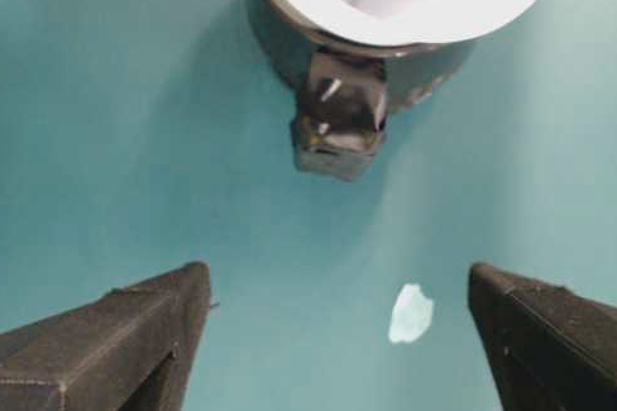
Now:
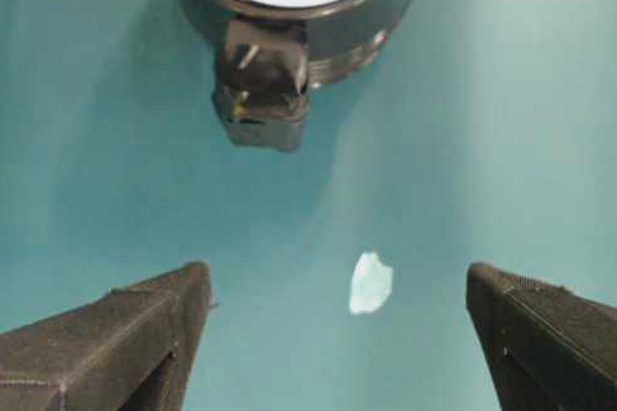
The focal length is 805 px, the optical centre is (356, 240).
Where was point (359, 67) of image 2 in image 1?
[413, 104]
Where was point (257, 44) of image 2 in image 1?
[340, 79]
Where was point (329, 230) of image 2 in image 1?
[374, 259]
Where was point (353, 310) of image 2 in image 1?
[392, 339]
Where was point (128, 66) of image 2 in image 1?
[192, 81]
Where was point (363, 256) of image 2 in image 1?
[405, 287]
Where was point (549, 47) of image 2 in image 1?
[600, 100]
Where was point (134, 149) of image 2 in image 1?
[191, 163]
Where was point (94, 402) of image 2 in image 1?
on the gripper
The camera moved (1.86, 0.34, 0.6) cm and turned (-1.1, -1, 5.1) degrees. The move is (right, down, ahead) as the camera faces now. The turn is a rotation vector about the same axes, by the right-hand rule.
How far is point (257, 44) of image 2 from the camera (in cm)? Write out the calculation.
Same point in image 1: (340, 79)
Lens distortion: small
Corrected for the turn = (340, 79) rotated by (1.1, 1, -5.1) degrees = (339, 64)
Disparity in x = 339 - 257 = 82 px
Pixels from centre = 339 - 356 = -17 px
Depth = (focal length * move right - pixels from centre * move ahead) / disparity = (805 * 1.86 - (-17) * 0.6) / 82 = (1497.3 - (-10.2)) / 82 = 1507.5 / 82 = 18.4 cm
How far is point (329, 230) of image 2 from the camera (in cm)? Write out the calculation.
Same point in image 1: (374, 259)
Lens distortion: small
Corrected for the turn = (374, 259) rotated by (1.1, 1, -5.1) degrees = (389, 241)
Disparity in x = 389 - 329 = 60 px
Pixels from centre = 389 - 356 = 33 px
Depth = (focal length * move right - pixels from centre * move ahead) / disparity = (805 * 1.86 - 33 * 0.6) / 60 = (1497.3 - 19.8) / 60 = 1477.5 / 60 = 24.6 cm
